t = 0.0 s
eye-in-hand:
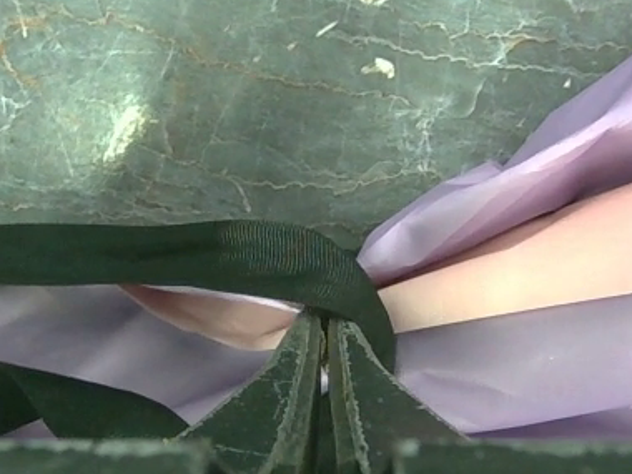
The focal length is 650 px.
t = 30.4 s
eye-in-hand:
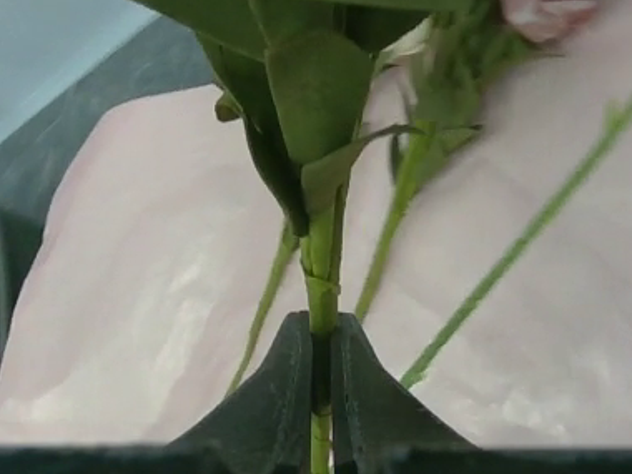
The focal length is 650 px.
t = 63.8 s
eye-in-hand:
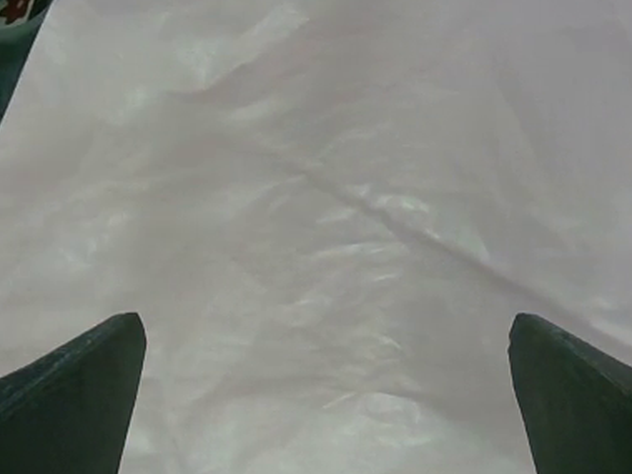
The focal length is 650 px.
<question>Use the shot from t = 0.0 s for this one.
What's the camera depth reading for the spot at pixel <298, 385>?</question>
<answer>4 inches</answer>
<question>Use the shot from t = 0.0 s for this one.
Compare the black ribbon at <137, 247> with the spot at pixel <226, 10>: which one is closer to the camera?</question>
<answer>The black ribbon at <137, 247></answer>
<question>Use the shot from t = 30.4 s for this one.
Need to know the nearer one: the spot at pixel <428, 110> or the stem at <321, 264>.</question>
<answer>The stem at <321, 264></answer>
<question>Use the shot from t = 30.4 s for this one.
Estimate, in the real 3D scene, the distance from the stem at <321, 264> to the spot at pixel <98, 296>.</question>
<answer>16 inches</answer>
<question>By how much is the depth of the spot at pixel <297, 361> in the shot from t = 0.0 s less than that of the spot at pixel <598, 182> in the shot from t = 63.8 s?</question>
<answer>11 inches</answer>
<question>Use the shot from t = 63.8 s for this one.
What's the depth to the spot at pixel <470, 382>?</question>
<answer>15 inches</answer>
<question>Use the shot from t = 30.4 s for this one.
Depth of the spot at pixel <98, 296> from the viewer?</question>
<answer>19 inches</answer>
